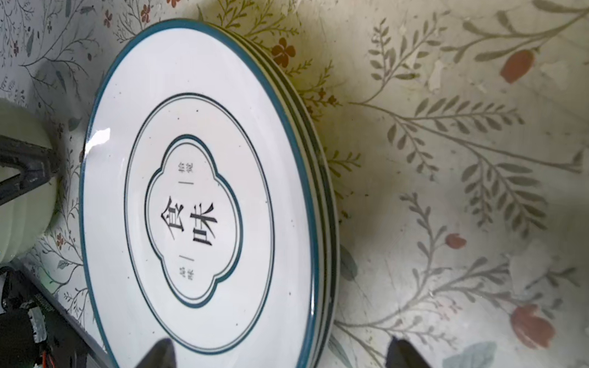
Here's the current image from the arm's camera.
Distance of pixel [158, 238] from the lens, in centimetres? Close to 23.0 centimetres.
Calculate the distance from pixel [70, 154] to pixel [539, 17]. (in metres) I get 0.374 metres.
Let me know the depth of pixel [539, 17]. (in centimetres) 11.7 centimetres, roughly.
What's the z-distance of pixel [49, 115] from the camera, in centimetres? Roughly 37.4 centimetres from the viewpoint.
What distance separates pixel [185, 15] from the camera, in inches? 8.9 inches, roughly.
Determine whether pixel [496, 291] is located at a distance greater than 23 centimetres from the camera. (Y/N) N.
